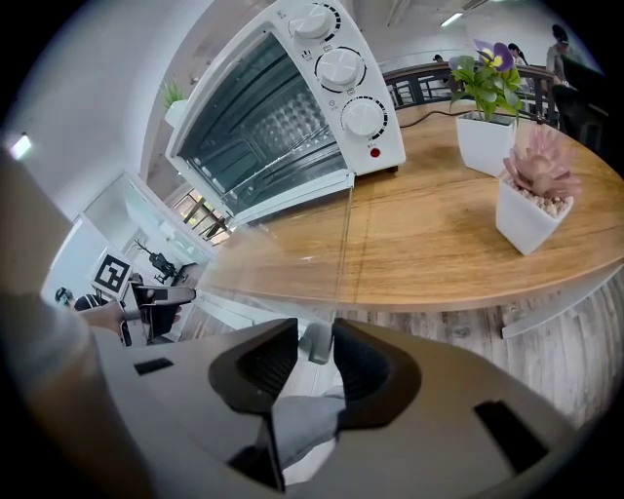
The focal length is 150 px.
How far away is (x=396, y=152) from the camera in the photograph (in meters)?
0.152

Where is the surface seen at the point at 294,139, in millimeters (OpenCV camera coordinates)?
(-63, -319, 378)

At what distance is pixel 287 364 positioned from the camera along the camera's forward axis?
0.282 feet

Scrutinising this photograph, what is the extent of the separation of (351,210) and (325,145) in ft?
0.886

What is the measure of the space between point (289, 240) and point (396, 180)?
17.3 centimetres

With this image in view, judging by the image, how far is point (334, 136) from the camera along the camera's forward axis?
0.529 ft

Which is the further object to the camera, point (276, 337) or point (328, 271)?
point (328, 271)

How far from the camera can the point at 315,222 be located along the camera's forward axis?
209mm

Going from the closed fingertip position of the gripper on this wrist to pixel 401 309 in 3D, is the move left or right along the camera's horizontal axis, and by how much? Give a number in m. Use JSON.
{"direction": "right", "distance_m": 0.071}

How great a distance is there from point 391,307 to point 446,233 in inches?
3.21

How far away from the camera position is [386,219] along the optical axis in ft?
0.486

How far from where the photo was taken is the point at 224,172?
0.331 meters

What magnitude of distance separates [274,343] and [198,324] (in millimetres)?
2372

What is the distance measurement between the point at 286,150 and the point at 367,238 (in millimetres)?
423

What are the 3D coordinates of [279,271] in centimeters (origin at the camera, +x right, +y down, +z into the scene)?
(-4.3, 2.8, 16.6)

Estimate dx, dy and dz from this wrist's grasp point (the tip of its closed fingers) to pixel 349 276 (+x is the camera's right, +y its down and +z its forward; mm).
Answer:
(37, -27, 22)

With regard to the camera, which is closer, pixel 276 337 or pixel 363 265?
pixel 276 337

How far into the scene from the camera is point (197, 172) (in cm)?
27.0

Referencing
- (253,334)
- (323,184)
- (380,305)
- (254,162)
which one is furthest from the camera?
(254,162)

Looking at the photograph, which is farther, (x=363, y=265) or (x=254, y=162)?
(x=254, y=162)

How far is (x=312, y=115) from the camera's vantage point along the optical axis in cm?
31.4

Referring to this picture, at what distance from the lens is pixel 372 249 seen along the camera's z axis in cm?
13.4

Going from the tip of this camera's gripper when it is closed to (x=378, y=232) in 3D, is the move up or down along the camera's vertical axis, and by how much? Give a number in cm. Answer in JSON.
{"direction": "up", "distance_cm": 6.8}

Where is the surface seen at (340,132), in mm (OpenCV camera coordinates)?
(30, -141, 152)

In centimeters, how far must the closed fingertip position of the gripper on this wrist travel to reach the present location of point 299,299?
3.2

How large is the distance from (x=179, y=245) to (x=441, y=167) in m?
3.757

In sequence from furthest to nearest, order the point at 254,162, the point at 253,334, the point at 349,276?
the point at 254,162 > the point at 349,276 > the point at 253,334
